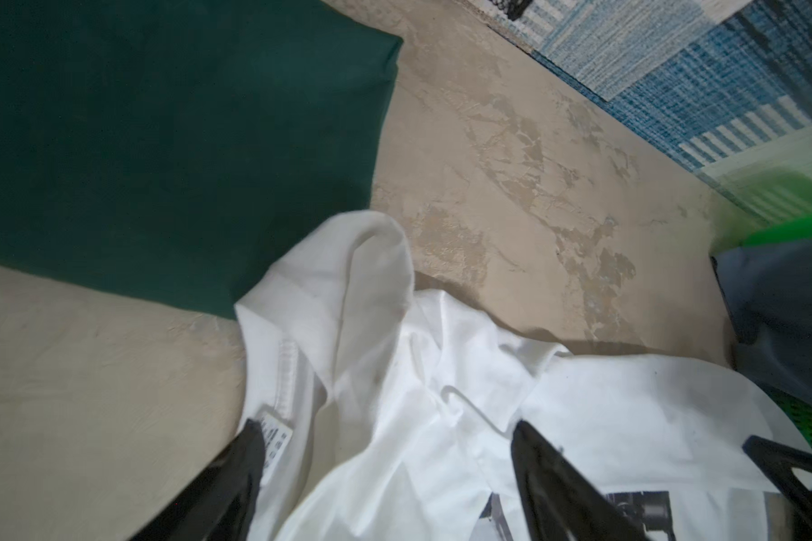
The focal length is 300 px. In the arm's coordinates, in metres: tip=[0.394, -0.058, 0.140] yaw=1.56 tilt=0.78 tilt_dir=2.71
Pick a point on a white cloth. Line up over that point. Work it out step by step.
White cloth: pixel (400, 386)
Spot straight below the gripper: (325, 389)
Error right in the image: about 0.055 m
Error up in the image: about -0.003 m
Image right, in the arm's axes = (cos(yaw), sin(yaw)) = (cos(1.56), sin(1.56)) = (0.011, 1.000)
Image up, in the arm's axes = (-sin(yaw), cos(yaw)) = (-1.000, 0.011)
Move = error right * image right + error up * image up = 0.055 * (0.011, 1.000) + (-0.003) * (-1.000, 0.011) = (0.004, 0.055) m
New position = tip + move = (0.394, -0.058) + (0.004, 0.055) = (0.398, -0.003) m
Length of the move = sqrt(0.004^2 + 0.055^2) = 0.055 m
Lined up before moving (within 0.02 m)? 0.055 >= 0.02, so no
